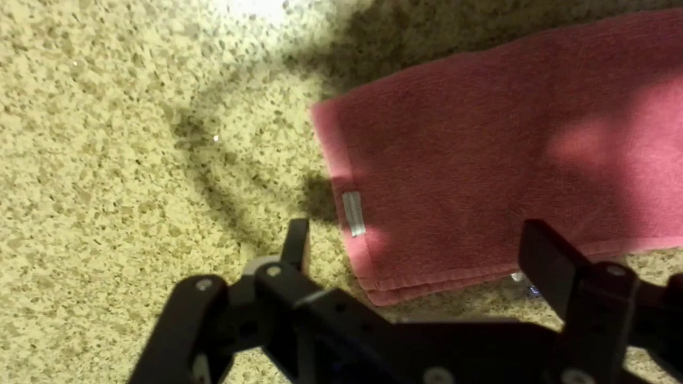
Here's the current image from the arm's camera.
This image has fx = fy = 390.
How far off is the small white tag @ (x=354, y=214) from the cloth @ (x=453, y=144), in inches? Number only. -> 2.7
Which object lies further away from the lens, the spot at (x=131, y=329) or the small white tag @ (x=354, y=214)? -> spot at (x=131, y=329)
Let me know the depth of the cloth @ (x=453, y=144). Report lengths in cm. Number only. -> 21.3
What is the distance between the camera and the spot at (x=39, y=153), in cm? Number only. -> 22.3
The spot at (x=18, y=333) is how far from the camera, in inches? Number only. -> 11.1
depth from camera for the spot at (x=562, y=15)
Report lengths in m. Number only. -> 0.195
